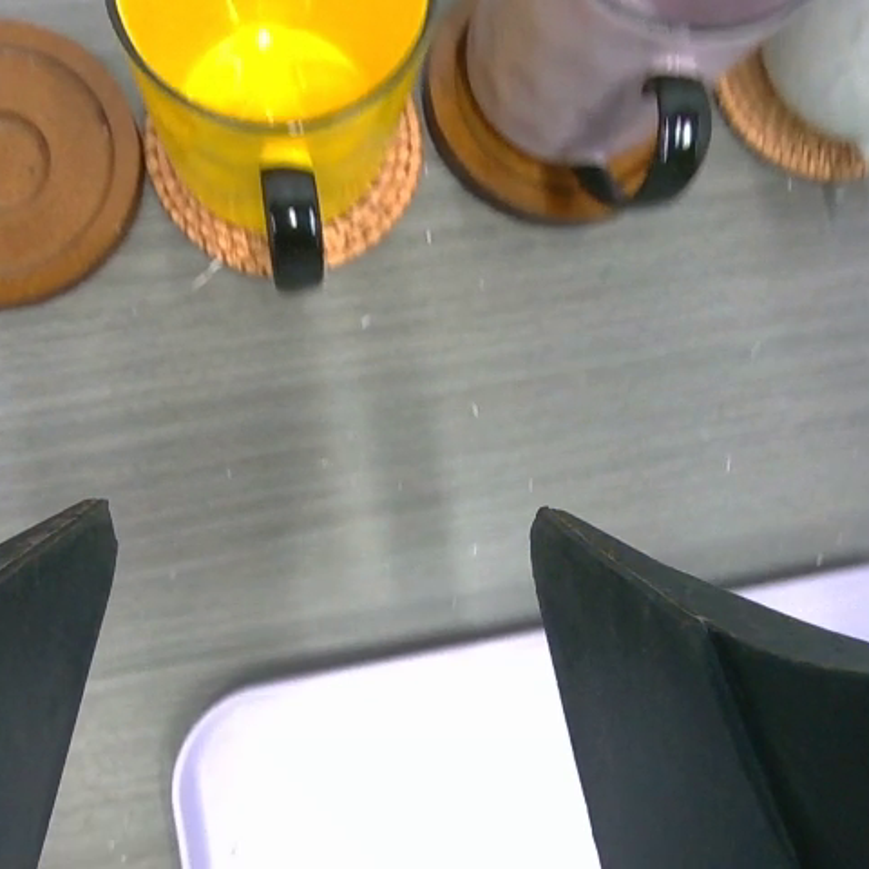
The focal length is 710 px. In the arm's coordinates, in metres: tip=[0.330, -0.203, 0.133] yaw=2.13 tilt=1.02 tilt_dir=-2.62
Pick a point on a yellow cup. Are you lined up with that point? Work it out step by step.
Yellow cup: pixel (272, 98)
Going straight down, the gripper lands at: (300, 524)
Error right in the image ≈ -0.014 m
Error up in the image ≈ 0.154 m
Image right, in the arm's axes = (cos(yaw), sin(yaw)) = (cos(2.13), sin(2.13)) = (-0.531, 0.848)
Image up, in the arm's axes = (-sin(yaw), cos(yaw)) = (-0.848, -0.531)
Move = error right × image right + error up × image up = -0.014 × (-0.531, 0.848) + 0.154 × (-0.848, -0.531) = (-0.123, -0.094) m
New position = tip + move = (0.330, -0.203) + (-0.123, -0.094) = (0.207, -0.297) m
Distance to move = √((-0.123)² + (-0.094)²) = 0.155 m
Lined up (within 0.02 m)? 0.155 ≥ 0.02, so no
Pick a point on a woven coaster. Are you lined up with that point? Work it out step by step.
Woven coaster: pixel (241, 248)
Going straight down, the gripper lands at: (300, 524)
Error right in the image ≈ -0.024 m
Error up in the image ≈ 0.103 m
Image right, in the arm's axes = (cos(yaw), sin(yaw)) = (cos(2.13), sin(2.13)) = (-0.531, 0.848)
Image up, in the arm's axes = (-sin(yaw), cos(yaw)) = (-0.848, -0.531)
Move = error right × image right + error up × image up = -0.024 × (-0.531, 0.848) + 0.103 × (-0.848, -0.531) = (-0.075, -0.075) m
New position = tip + move = (0.330, -0.203) + (-0.075, -0.075) = (0.255, -0.278) m
Distance to move = √((-0.075)² + (-0.075)²) = 0.106 m
Lined up (within 0.02 m)? 0.106 ≥ 0.02, so no
